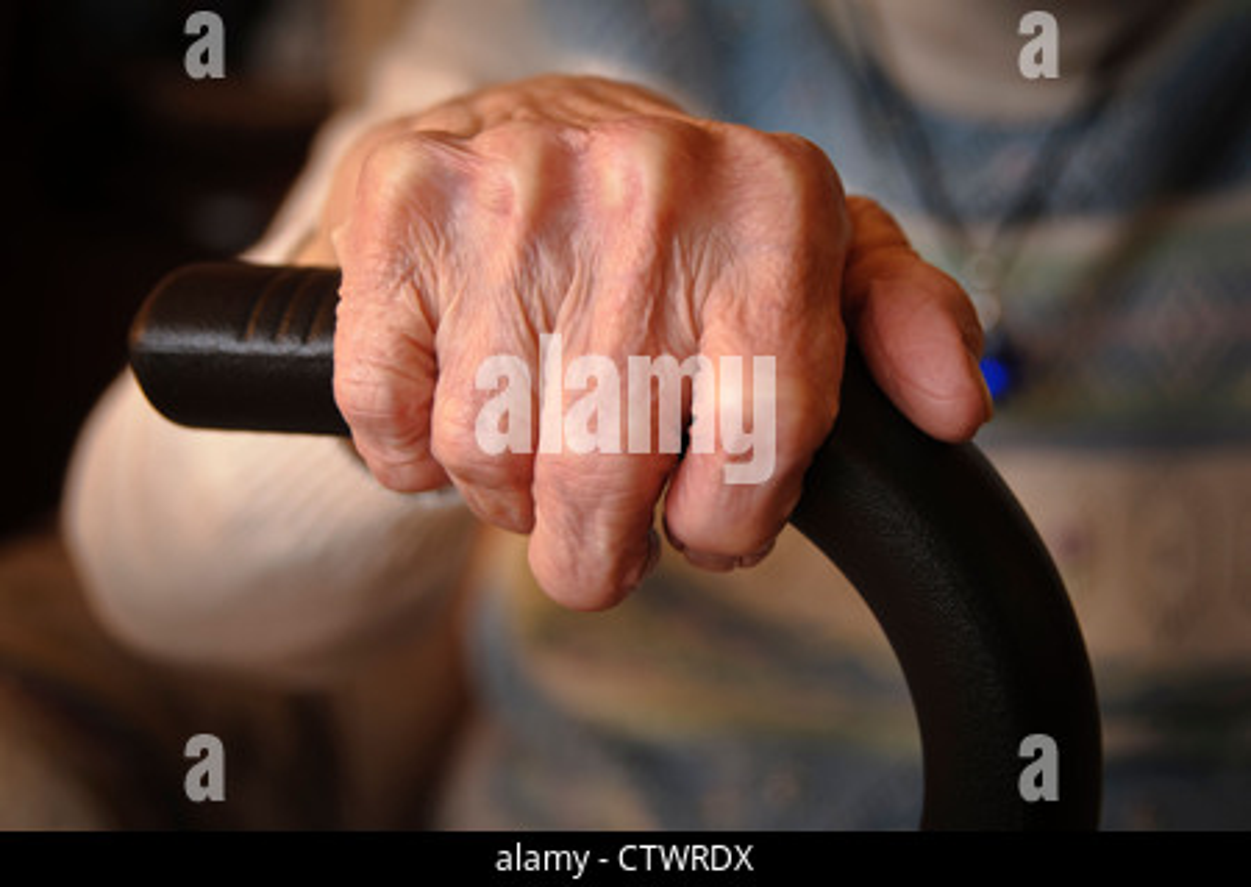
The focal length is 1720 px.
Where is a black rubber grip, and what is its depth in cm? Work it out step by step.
Position in the image: (849, 507)
Edge pixels: (157, 290), (1091, 682)
Size in pixels = √((1091 − 157)² + (682 − 290)²) = 1013 px
Real size ≈ 15.5 cm
Depth = focal length × real size ÷ size in pixels = 1720 × 15.5 ÷ 1013 = 26.3 cm
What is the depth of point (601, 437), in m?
0.26
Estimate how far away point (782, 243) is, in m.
0.27
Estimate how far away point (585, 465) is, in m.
0.26
